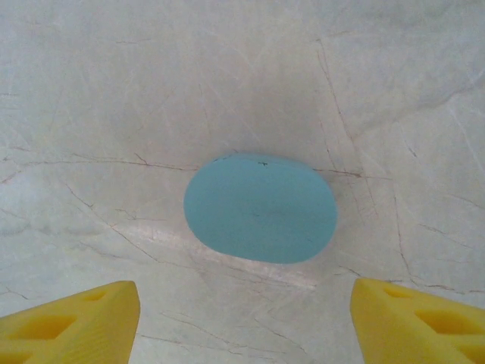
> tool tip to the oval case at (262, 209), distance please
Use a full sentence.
The gap between the jaw tips and the oval case at (262, 209) is about 3.4 cm.
